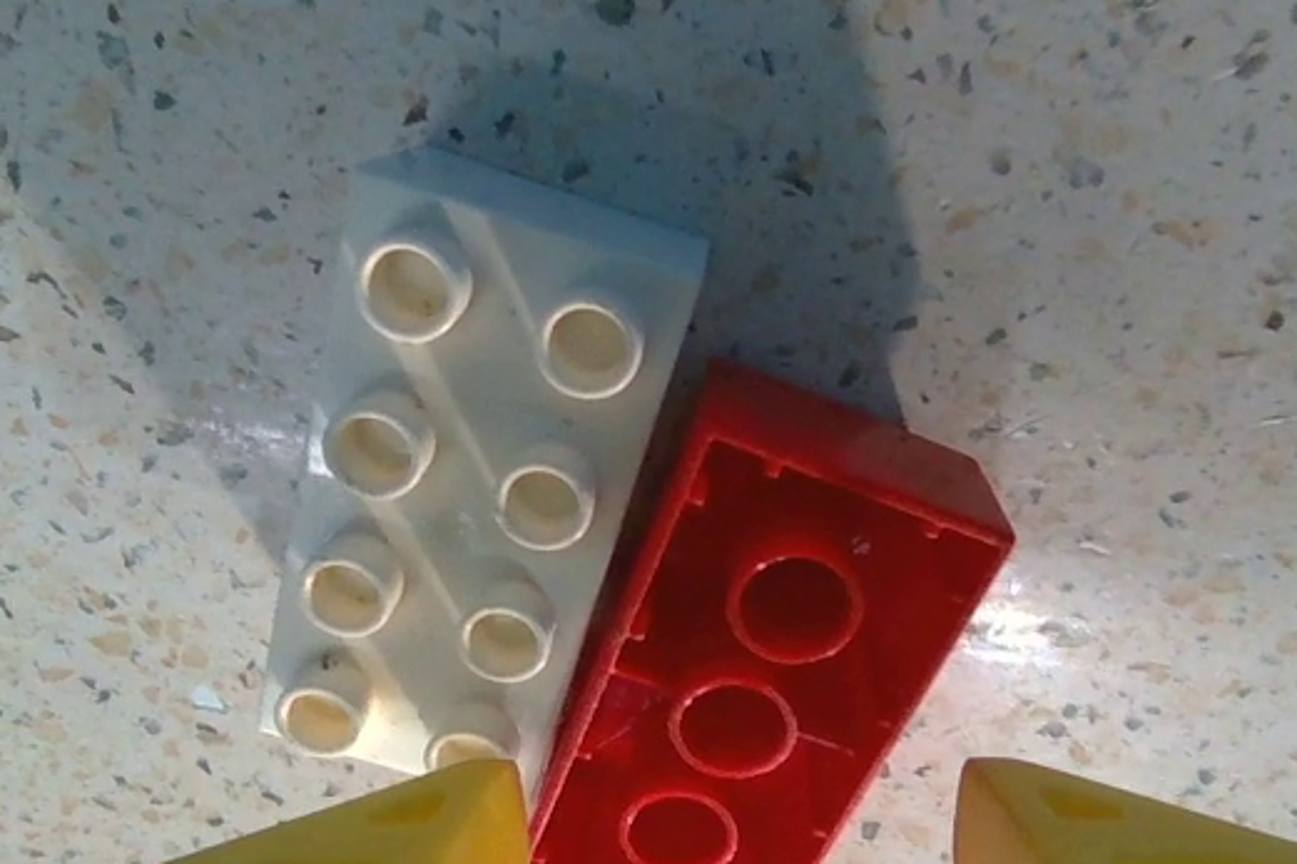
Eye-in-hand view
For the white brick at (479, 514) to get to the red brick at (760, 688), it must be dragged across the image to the right.
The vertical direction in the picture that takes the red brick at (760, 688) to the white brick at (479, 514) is up.
